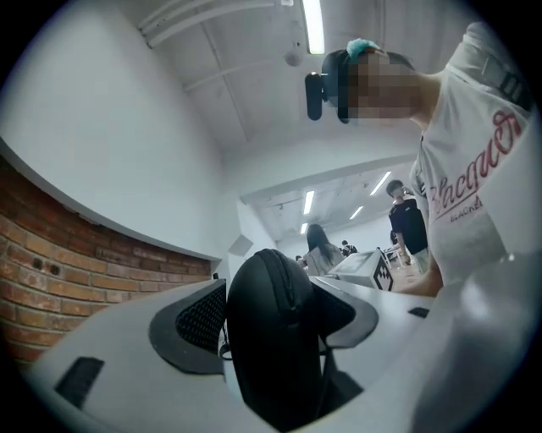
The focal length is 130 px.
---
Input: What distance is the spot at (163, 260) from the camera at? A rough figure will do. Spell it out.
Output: two feet
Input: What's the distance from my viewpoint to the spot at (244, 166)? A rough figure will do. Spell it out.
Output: six feet
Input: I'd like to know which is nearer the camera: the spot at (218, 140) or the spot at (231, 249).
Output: the spot at (231, 249)
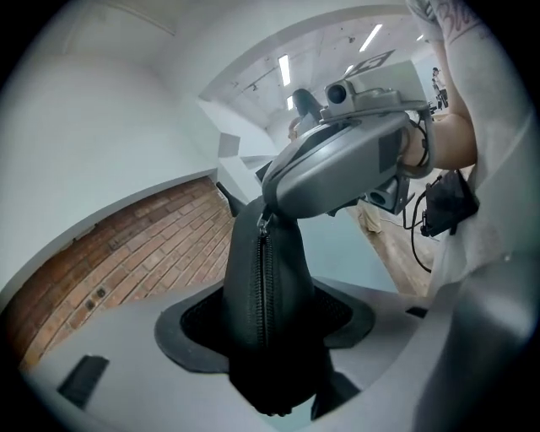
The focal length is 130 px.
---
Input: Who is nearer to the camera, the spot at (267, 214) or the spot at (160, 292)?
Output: the spot at (267, 214)
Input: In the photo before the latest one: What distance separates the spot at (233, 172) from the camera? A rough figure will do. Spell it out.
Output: six feet
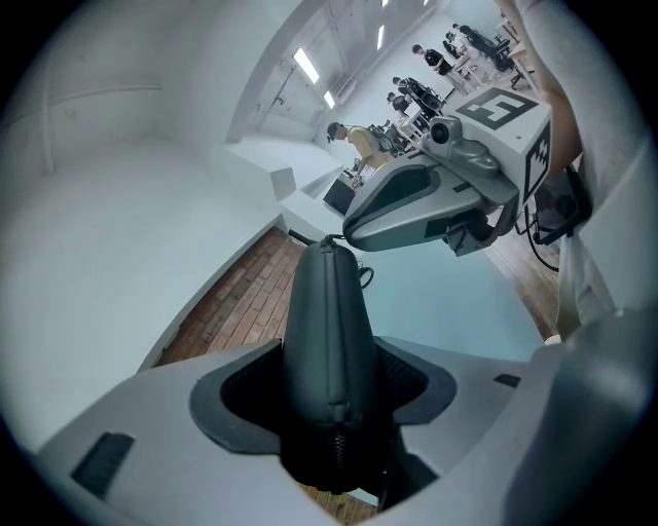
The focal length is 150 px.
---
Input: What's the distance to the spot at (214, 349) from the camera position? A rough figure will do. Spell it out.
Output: two feet
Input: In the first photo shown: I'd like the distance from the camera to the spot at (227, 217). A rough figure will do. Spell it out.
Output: four feet
